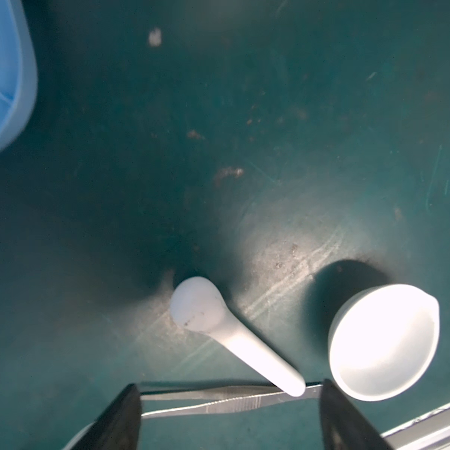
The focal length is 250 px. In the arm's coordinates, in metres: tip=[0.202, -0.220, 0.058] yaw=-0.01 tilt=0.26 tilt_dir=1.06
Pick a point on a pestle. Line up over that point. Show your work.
Pestle: at (224, 331)
Going straight down, the gripper lands at: (216, 334)
Offset right in the picture ≈ 0.004 m
Offset up in the picture ≈ 0.000 m
Picture right, in the arm's axes = (cos(yaw), sin(yaw)) = (cos(-0.01), sin(-0.01)) = (1.000, -0.010)
Picture up, in the arm's axes = (-sin(yaw), cos(yaw)) = (0.010, 1.000)
Move = offset right * picture right + offset up * picture up = 0.004 * (1.000, -0.010) + 0.000 * (0.010, 1.000) = (0.004, 0.000) m
Goal = tip + move = (0.202, -0.220) + (0.004, 0.000) = (0.206, -0.220) m
Length of the move = sqrt(0.004^2 + 0.000^2) = 0.004 m
Lined up before the move (within 0.02 m)? 0.004 < 0.02, so yes
